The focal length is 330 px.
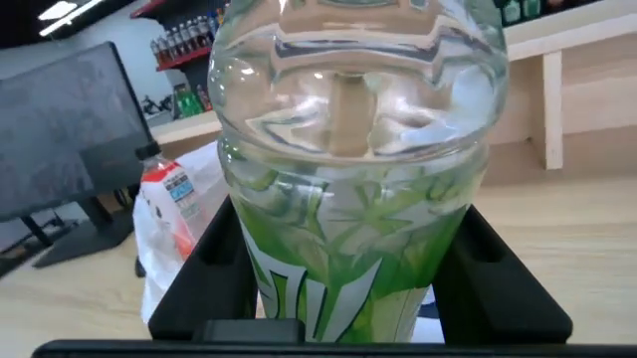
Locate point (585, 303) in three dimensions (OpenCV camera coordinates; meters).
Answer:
(0.234, 0.108, 0.280)

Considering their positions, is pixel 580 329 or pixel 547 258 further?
pixel 547 258

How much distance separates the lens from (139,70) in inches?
138.00

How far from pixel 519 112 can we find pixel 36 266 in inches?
42.12

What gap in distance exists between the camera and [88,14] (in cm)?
352.2

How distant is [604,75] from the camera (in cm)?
44.4

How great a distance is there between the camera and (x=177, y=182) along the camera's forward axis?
437 millimetres

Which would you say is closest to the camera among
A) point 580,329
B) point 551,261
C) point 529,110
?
point 580,329

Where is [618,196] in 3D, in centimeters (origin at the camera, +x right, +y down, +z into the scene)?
(34.4, 1.9, 36.7)

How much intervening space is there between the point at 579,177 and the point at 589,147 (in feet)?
0.251

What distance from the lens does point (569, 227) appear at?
13.96 inches

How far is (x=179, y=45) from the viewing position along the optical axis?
2.070 meters

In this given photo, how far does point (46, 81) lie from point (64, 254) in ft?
1.282

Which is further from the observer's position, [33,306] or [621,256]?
[33,306]

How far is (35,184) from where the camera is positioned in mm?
741

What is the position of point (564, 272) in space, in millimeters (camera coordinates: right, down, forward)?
(239, 90, 310)

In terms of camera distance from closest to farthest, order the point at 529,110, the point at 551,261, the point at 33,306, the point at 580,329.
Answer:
the point at 580,329, the point at 551,261, the point at 529,110, the point at 33,306

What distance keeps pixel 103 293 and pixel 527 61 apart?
2.540 feet

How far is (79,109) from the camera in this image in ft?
2.257

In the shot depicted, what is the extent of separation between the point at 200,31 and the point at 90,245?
1.693 m

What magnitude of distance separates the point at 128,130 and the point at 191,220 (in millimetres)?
349

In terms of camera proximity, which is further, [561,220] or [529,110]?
[529,110]

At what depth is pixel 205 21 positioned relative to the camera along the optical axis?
2010mm
